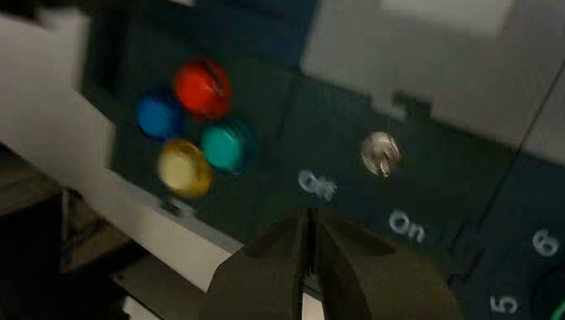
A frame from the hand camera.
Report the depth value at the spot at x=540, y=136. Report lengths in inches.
about 5.3 in

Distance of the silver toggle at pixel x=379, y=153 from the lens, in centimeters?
about 16.1 cm

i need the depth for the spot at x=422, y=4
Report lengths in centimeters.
about 14.4 cm

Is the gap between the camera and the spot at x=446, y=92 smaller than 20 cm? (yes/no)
yes

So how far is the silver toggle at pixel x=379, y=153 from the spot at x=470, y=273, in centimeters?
about 6.6 cm

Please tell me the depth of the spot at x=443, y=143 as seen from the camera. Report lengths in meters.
about 0.150 m

